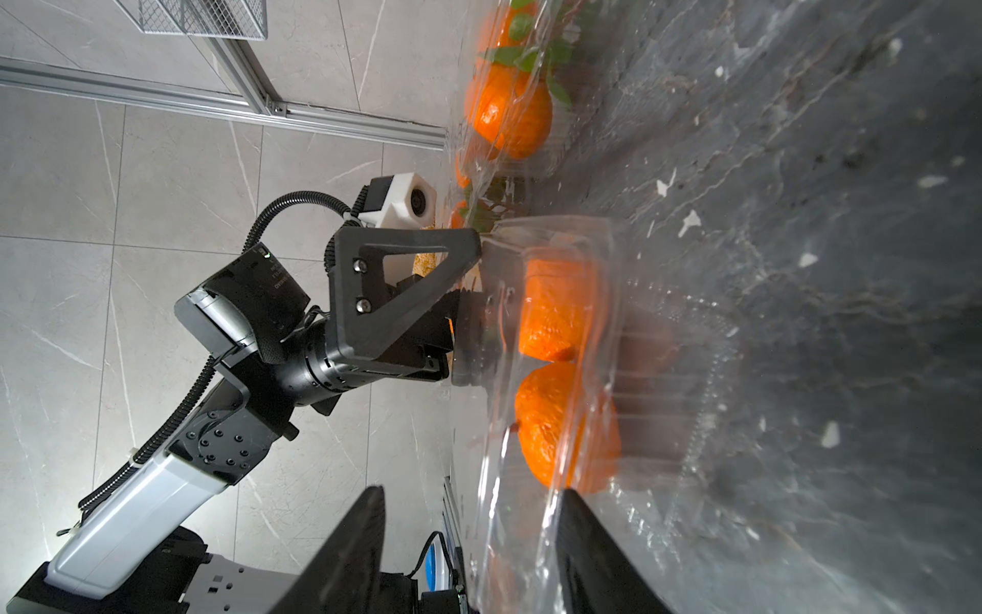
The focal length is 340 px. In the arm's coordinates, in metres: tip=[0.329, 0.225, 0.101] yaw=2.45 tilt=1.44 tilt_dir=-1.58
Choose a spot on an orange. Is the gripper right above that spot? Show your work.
Orange: pixel (543, 397)
Spot straight below the gripper: (747, 502)
Gap right in the picture ≈ -0.048 m
Gap up in the picture ≈ 0.038 m
Picture right, in the arm's axes = (cos(yaw), sin(yaw)) = (cos(2.45), sin(2.45)) = (-0.770, 0.638)
Picture up, in the arm's axes = (-sin(yaw), cos(yaw)) = (-0.638, -0.770)
Move = gap right × picture right + gap up × picture up = -0.048 × (-0.770, 0.638) + 0.038 × (-0.638, -0.770) = (0.013, -0.060) m
Target = tip + move = (0.329, 0.225) + (0.013, -0.060) = (0.342, 0.165) m
Length of the move = √(0.013² + (-0.060)²) = 0.061 m
Lined up (within 0.02 m)? 0.061 ≥ 0.02, so no
